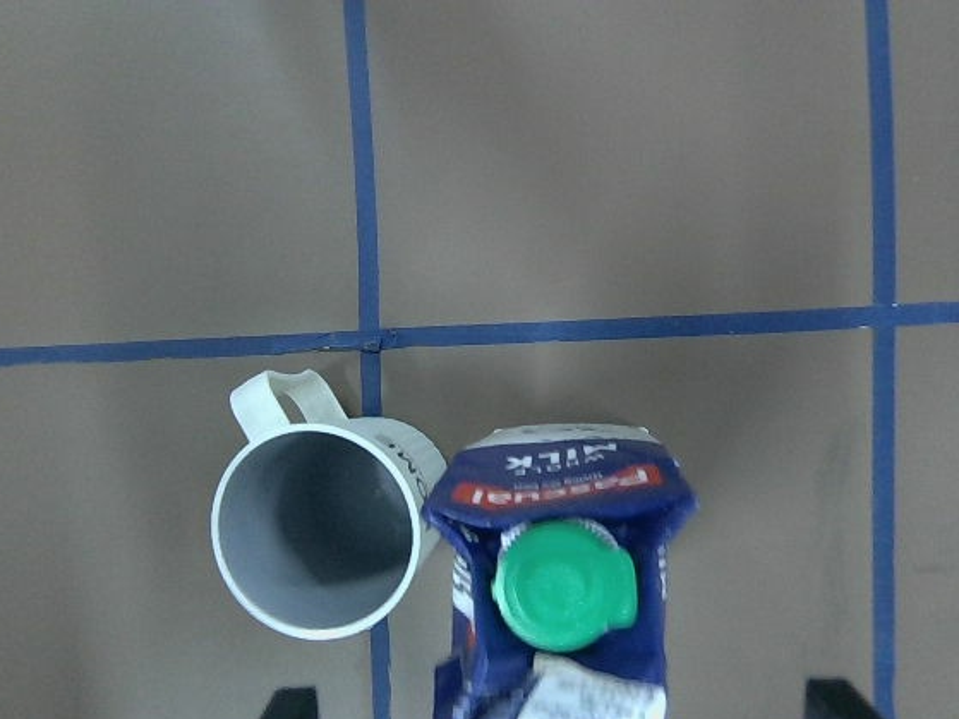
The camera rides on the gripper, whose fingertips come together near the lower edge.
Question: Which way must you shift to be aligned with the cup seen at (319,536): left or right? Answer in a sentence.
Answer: For alignment with the cup seen at (319,536), the direction of travel is left.

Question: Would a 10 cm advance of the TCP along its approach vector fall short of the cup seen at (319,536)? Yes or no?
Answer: yes

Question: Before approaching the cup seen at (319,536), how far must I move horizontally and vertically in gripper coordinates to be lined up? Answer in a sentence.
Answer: The gripper should go 9.8 cm to the left and 2.7 cm down.

